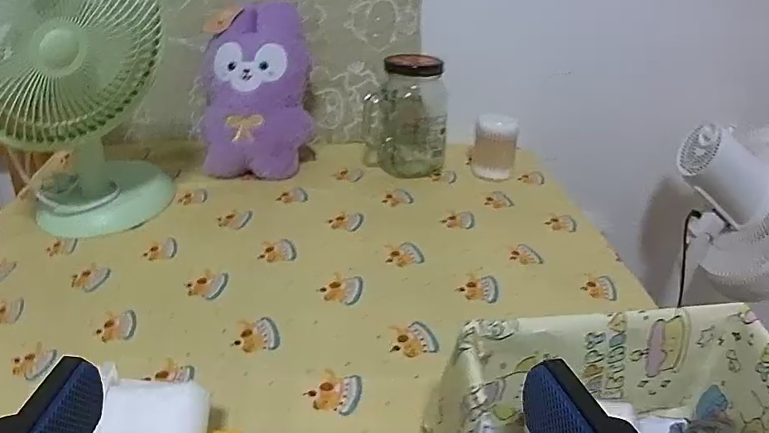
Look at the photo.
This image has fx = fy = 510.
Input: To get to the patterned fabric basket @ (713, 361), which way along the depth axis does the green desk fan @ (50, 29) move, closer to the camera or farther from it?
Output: closer
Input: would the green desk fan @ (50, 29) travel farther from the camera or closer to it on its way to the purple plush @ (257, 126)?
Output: farther
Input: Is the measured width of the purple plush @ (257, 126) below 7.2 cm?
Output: no
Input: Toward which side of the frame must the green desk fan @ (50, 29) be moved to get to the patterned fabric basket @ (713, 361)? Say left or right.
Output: right
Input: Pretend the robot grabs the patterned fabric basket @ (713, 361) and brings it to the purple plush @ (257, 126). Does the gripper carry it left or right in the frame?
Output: left
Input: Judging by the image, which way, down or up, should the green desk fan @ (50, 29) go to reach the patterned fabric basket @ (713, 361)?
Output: down
